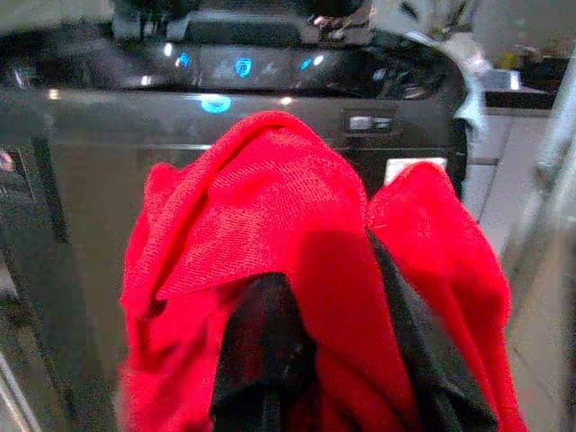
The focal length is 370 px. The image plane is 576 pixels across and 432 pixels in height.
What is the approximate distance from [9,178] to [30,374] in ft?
0.765

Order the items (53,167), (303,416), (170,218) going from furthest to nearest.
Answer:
(53,167) → (170,218) → (303,416)

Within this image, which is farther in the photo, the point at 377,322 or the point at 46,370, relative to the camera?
the point at 46,370

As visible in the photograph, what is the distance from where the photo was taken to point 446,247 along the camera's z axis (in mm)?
103

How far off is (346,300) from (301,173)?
0.032m

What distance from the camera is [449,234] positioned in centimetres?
10.4

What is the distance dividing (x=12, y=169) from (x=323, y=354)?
39.0 cm

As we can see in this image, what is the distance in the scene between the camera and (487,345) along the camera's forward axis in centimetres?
9.6

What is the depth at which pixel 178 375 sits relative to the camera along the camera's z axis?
0.106 meters

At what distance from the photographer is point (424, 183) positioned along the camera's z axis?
111mm

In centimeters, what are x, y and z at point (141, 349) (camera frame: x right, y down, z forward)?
(-4.3, 4.1, 10.7)

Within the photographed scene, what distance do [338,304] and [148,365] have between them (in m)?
0.075

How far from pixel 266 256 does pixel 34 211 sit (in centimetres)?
36.4

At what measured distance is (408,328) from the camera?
0.207 ft

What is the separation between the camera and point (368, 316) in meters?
0.061

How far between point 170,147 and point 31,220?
15.2cm

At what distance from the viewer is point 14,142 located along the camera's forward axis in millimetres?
336

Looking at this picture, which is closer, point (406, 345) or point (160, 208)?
point (406, 345)

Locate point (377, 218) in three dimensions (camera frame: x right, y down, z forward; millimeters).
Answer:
(27, 2, 109)

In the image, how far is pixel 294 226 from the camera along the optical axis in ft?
0.241

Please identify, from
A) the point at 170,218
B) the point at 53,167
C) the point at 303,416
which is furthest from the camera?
the point at 53,167

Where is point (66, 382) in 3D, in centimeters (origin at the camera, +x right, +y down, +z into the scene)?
(-27.8, 21.2, 45.4)

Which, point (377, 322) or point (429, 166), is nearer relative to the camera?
point (377, 322)
